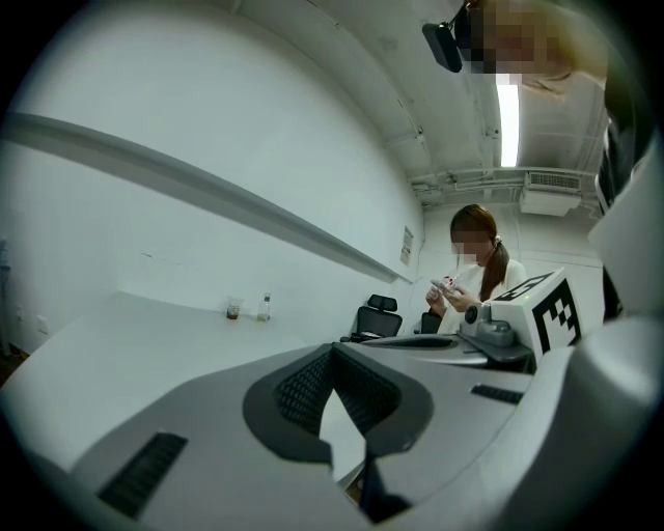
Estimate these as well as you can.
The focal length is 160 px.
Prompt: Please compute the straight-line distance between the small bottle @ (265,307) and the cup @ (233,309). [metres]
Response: 0.178 m

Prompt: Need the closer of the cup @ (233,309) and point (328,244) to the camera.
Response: The cup @ (233,309)

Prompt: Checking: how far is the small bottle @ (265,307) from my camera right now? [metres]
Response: 0.875 m

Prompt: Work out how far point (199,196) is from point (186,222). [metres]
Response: 0.161 m

